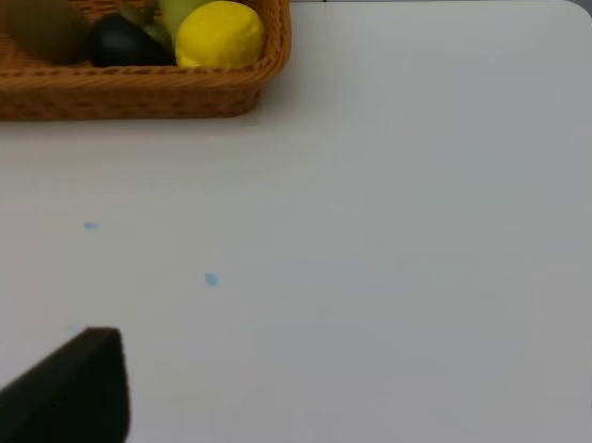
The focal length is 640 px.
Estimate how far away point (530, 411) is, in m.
0.378
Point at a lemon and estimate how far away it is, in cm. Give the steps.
Pixel: (221, 34)
Edge pixels: (178, 34), (264, 34)
Size in pixels = 264 − 178 = 86 px
Actual size ≈ 6.7 cm
Depth = focal length × actual size ÷ size in pixels = 640 × 6.7 ÷ 86 = 49.9 cm
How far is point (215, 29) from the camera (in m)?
0.508
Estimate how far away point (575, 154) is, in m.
0.528
